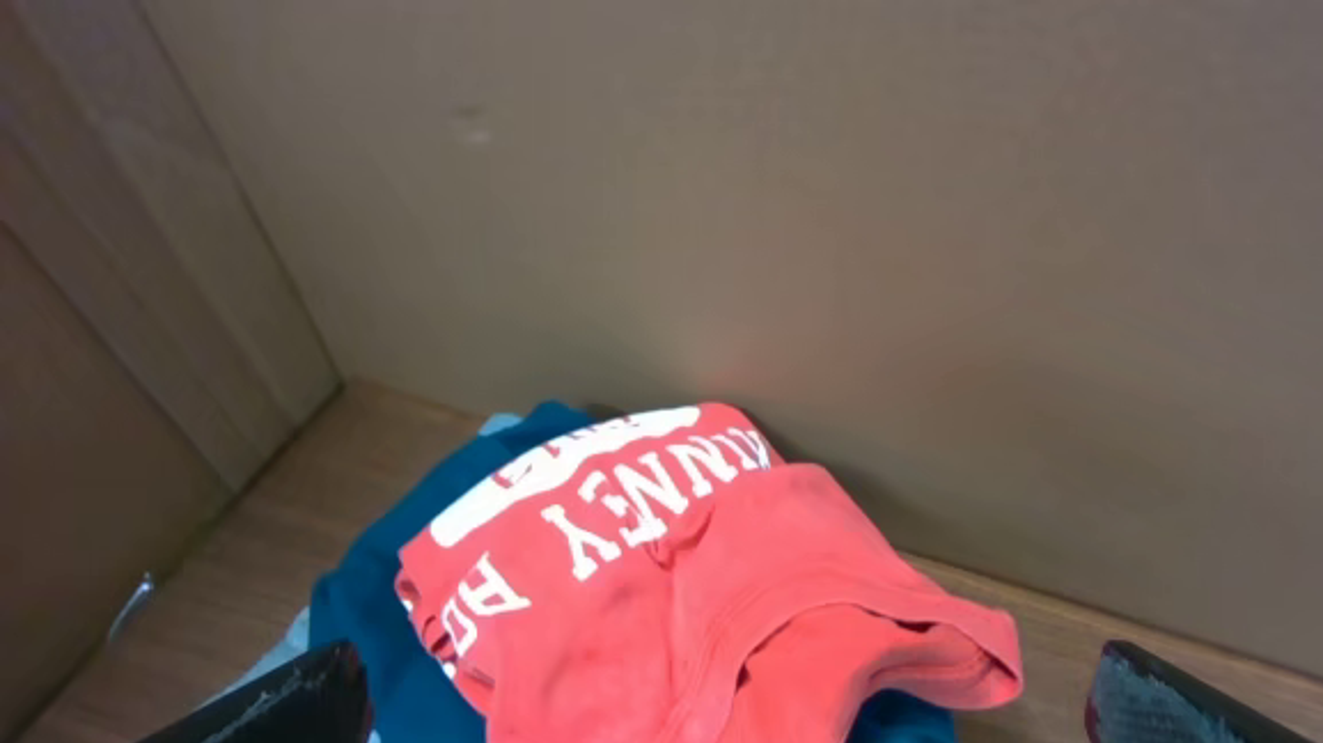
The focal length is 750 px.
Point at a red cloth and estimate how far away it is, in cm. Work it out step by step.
Pixel: (670, 608)
Endpoints: (488, 721), (870, 524)
Size in pixels = sqrt((870 - 488)^2 + (721 - 524)^2) = 430 px
True size ≈ 17.5 cm
Distance from the camera = focal length * true size / size in pixels = 750 * 17.5 / 430 = 30.5 cm
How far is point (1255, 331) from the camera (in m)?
0.281
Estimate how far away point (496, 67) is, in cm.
30.8
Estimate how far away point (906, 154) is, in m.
0.275
